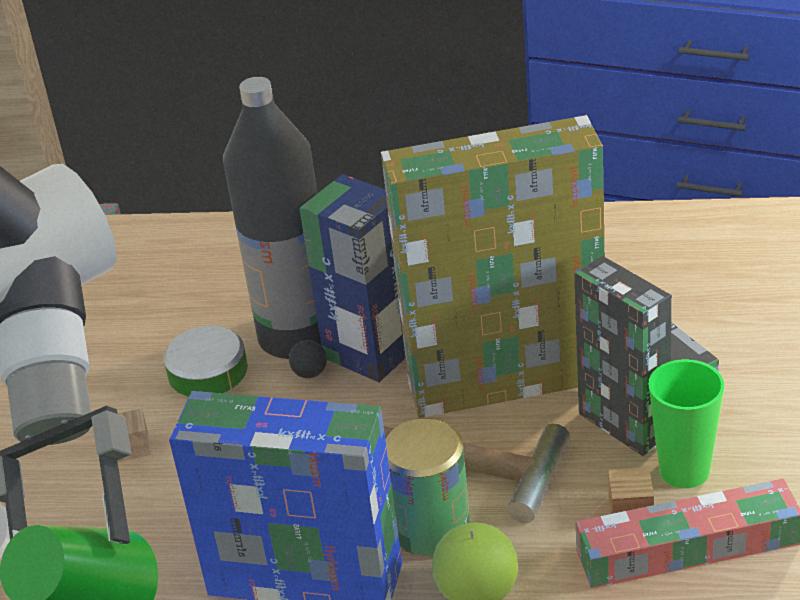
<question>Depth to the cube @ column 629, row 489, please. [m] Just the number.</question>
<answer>1.46</answer>
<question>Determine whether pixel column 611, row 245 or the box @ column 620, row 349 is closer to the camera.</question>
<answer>box @ column 620, row 349</answer>
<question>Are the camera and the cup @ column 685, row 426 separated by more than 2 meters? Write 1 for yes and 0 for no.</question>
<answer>0</answer>
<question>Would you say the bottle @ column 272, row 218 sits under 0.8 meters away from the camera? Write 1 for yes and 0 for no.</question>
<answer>0</answer>
